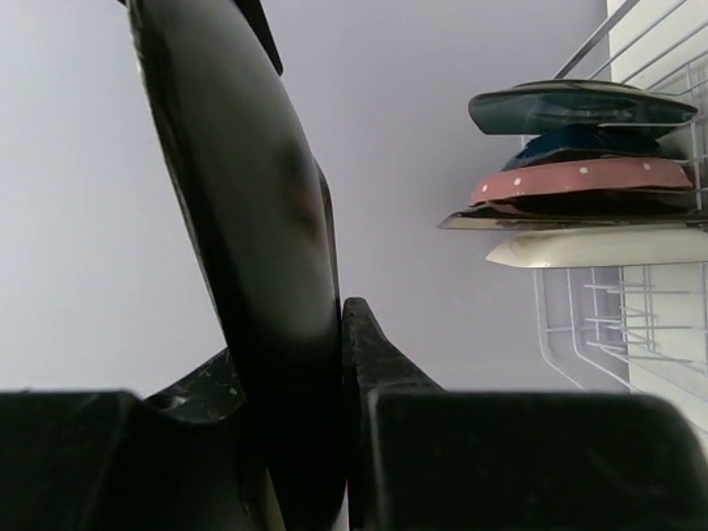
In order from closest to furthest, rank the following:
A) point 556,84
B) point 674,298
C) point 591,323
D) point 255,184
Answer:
point 255,184 < point 556,84 < point 674,298 < point 591,323

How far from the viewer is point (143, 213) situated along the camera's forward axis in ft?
2.072

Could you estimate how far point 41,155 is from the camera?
62.8 centimetres

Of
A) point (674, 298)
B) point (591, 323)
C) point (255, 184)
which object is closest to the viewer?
point (255, 184)

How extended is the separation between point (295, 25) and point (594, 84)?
1.221ft

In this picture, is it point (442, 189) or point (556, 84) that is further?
point (442, 189)

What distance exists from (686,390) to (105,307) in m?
0.653

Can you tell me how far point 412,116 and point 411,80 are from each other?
0.043m

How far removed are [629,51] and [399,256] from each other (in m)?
0.341

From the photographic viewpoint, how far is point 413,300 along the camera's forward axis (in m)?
0.642

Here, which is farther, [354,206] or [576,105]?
[354,206]

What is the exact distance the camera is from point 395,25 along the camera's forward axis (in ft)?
2.040

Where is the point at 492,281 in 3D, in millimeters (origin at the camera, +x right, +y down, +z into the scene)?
(170, 19, 640)

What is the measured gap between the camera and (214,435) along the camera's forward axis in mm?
51

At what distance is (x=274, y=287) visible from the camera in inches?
3.04

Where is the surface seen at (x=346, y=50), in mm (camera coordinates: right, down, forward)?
(-9, -264, 624)

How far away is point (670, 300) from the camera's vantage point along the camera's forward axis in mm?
519

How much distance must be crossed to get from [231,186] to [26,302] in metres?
0.703

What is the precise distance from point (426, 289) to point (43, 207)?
491 millimetres

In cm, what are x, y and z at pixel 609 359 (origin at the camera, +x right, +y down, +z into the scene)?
(30.8, 11.4, 62.8)

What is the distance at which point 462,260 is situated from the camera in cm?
63.9

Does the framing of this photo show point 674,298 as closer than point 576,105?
No

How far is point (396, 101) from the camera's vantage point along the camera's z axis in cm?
62.8
